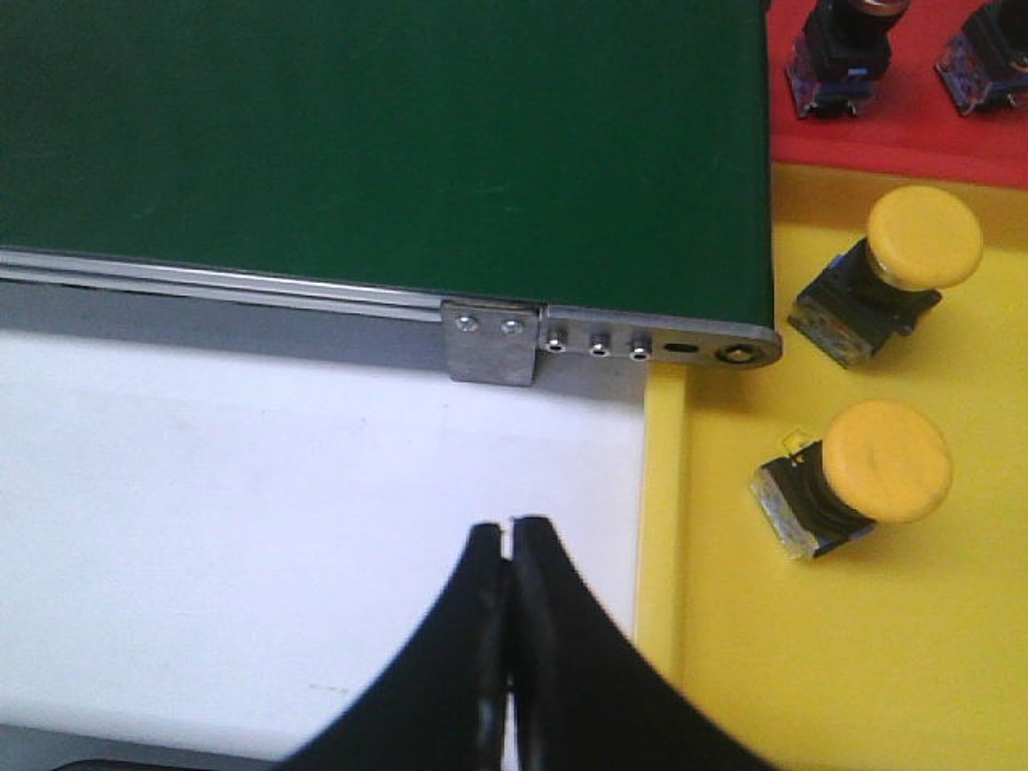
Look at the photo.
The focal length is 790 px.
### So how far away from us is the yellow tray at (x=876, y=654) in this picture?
roughly 11.4 inches

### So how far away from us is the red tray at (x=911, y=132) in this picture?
roughly 14.7 inches

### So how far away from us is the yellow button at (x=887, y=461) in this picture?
roughly 9.3 inches

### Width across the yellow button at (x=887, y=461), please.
roughly 1.4 inches

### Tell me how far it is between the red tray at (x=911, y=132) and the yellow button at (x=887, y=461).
roughly 8.2 inches

